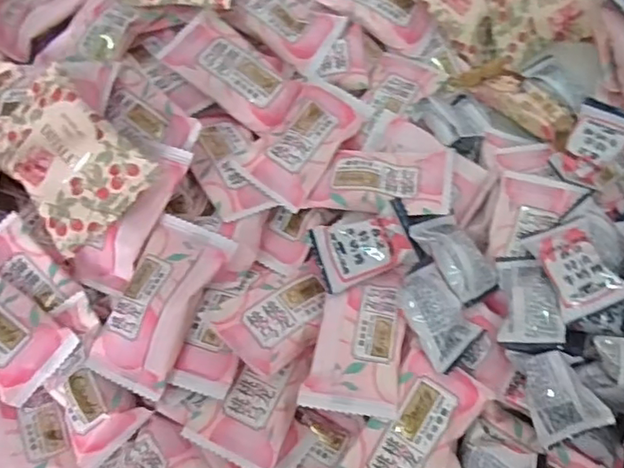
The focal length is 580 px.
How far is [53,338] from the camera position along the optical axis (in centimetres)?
27.2

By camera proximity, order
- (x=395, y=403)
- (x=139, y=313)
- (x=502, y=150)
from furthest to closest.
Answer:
(x=502, y=150) → (x=139, y=313) → (x=395, y=403)

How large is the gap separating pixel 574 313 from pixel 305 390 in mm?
117

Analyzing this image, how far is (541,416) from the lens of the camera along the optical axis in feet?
0.750

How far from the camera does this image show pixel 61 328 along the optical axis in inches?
10.74

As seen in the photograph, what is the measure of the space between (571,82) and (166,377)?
10.29 inches

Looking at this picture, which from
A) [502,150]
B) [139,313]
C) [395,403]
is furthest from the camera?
[502,150]

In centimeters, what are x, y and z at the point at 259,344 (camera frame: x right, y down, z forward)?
(-2.1, 4.6, 24.7)

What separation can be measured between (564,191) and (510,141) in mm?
46

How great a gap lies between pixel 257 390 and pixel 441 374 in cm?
8.0

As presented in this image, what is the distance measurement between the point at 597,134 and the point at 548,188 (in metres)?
0.036

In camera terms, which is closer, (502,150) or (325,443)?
(325,443)

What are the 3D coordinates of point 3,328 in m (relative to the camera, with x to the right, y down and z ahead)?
(-0.135, 0.041, 0.272)

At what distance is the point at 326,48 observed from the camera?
0.320m

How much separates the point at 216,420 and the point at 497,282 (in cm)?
13.9

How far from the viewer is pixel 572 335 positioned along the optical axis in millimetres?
241

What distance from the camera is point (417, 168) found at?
0.936ft

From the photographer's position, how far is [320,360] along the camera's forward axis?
0.242m

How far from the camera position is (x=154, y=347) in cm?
25.5

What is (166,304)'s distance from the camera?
25.6 centimetres

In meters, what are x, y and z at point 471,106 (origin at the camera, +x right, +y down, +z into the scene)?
(0.088, -0.070, 0.312)

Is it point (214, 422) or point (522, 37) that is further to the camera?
point (522, 37)
